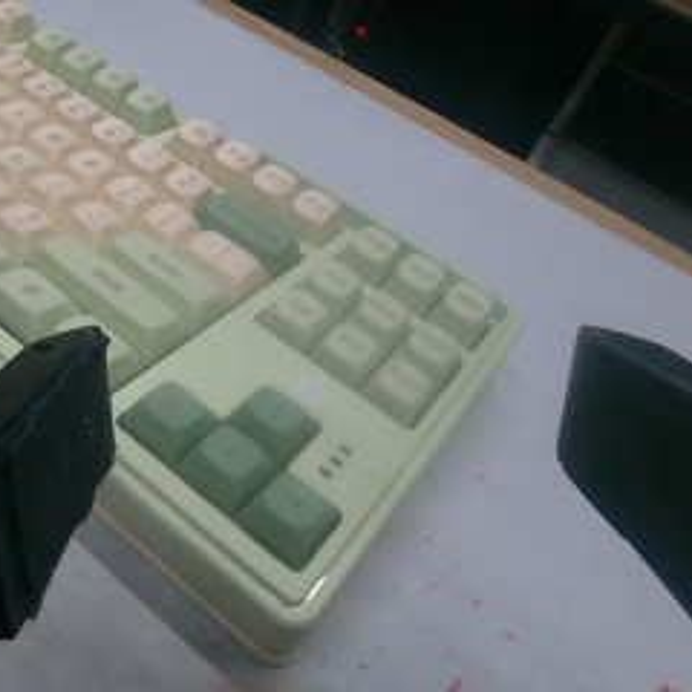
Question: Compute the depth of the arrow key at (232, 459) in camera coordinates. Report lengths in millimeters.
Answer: 146 millimeters

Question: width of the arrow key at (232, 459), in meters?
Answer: 0.017 meters

